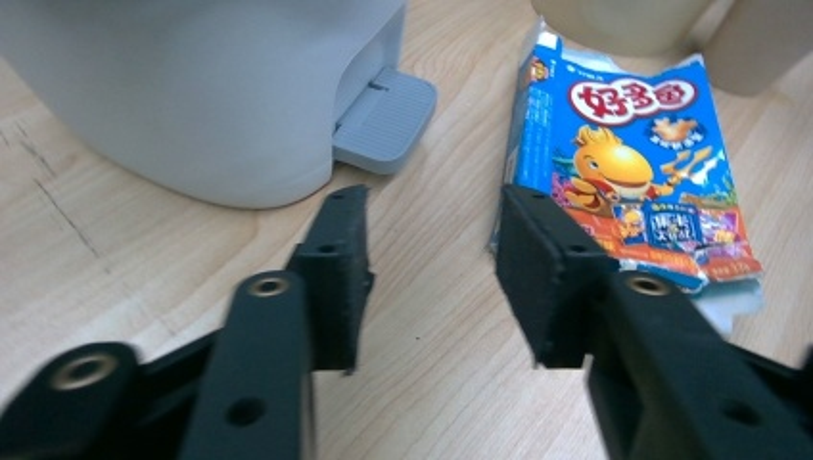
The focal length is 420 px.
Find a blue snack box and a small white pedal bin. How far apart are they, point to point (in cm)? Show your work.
Blue snack box: at (635, 161), depth ≈ 24.0 cm
Small white pedal bin: at (219, 87), depth ≈ 14.9 cm
Difference in the image plane ≈ 20.1 cm
Depth difference = 24.0 − 14.9 = 9.1 cm
Total distance = √(difference in the image plane² + depth difference²) = √(20.1² + 9.1²) = 22.1 cm
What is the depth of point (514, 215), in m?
0.098
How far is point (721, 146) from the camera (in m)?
0.243
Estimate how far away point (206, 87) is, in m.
0.149
